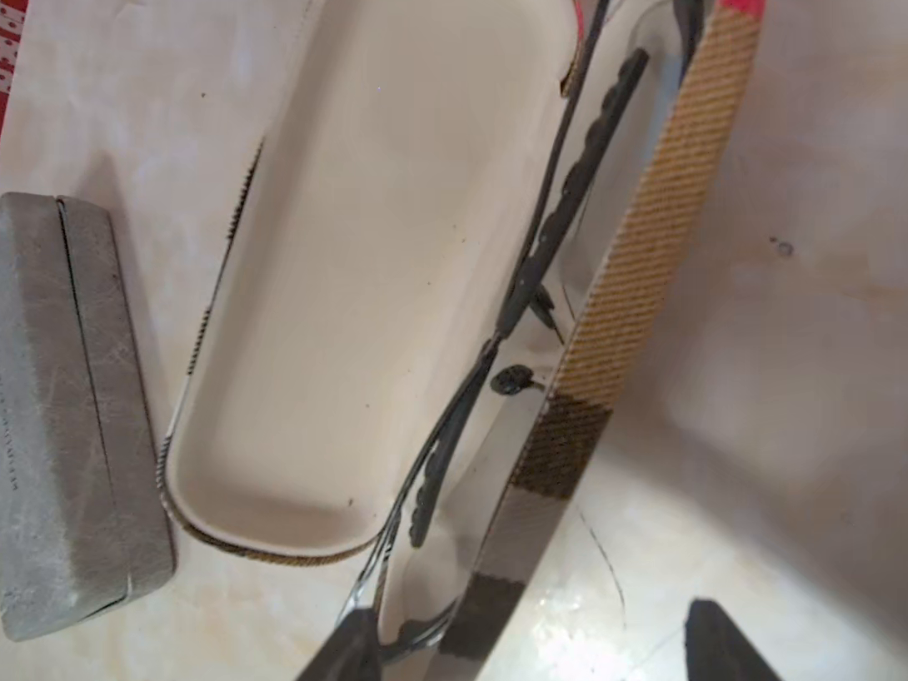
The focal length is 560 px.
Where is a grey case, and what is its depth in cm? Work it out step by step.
Position in the image: (79, 530)
Edges: (29, 194), (91, 615)
Apparent span = sqrt((91 - 29)**2 + (615 - 194)**2) = 426 px
True span ~ 15.9 cm
Depth = focal length * true span / apparent span = 560 * 15.9 / 426 = 20.9 cm
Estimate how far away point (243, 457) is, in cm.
14.5
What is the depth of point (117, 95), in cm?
25.5
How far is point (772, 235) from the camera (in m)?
0.12
